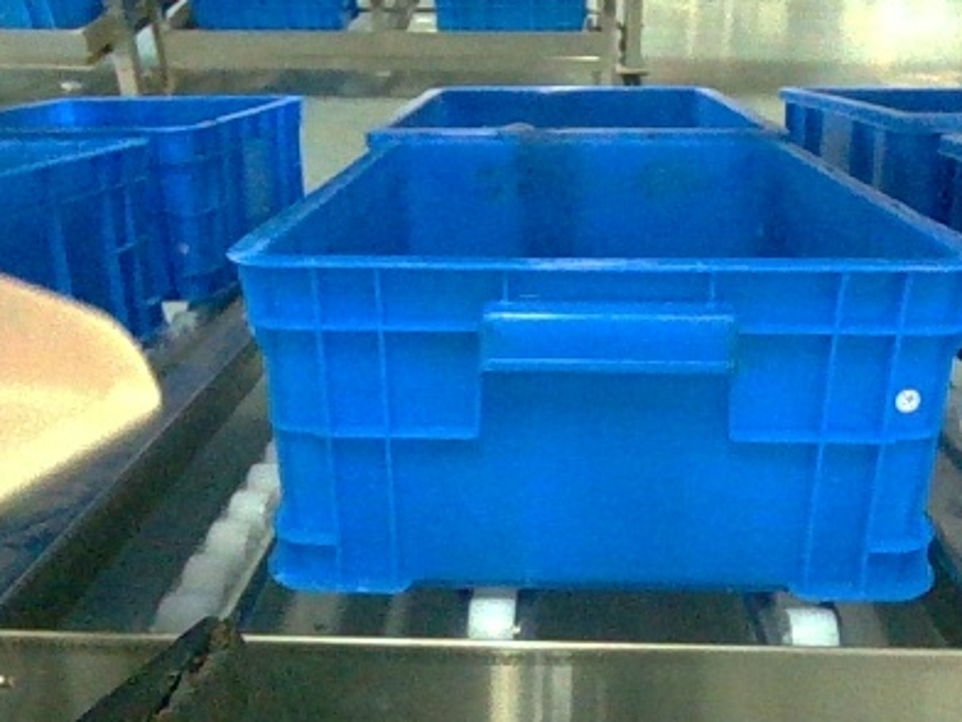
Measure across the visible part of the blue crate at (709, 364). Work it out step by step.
Physical size ≈ 28.9 cm
Edges: (267, 357), (949, 368)
Apparent size = √((949 − 267)² + (368 − 357)²) = 682 px
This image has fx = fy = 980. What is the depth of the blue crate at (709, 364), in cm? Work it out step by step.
Distance from the camera = focal length × physical size ÷ apparent size = 980 × 28.9 ÷ 682 = 41.5 cm
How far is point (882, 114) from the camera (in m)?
0.860
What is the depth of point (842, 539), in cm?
44.1
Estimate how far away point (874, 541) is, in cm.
44.1
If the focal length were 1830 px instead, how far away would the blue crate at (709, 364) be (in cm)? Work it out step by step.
Distance from the camera = focal length × physical size ÷ apparent size = 1830 × 28.9 ÷ 682 = 77.5 cm
